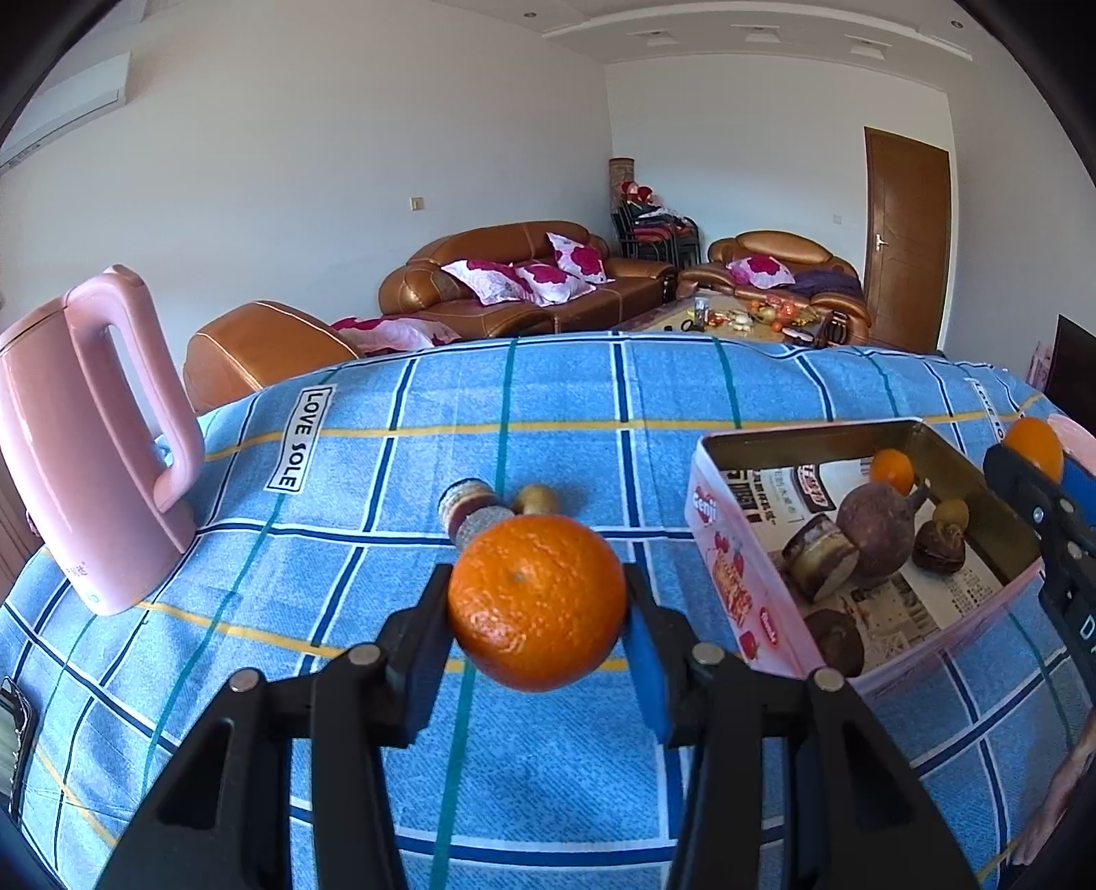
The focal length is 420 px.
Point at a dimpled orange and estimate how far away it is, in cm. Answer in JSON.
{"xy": [538, 603], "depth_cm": 8.9}
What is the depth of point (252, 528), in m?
0.236
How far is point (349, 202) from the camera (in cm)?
182.8
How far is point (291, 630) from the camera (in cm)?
17.5
